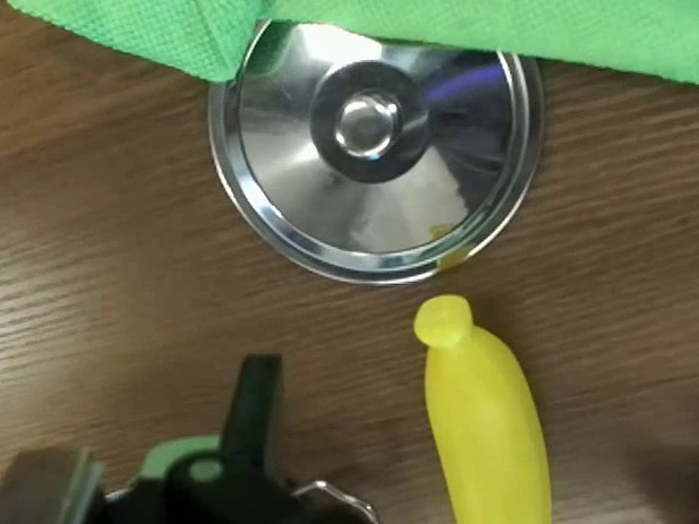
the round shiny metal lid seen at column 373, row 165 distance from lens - 244 mm.
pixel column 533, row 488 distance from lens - 238 mm.
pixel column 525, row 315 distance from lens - 248 mm.
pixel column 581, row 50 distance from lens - 215 mm.
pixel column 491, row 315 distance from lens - 251 mm.
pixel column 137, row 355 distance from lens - 283 mm.
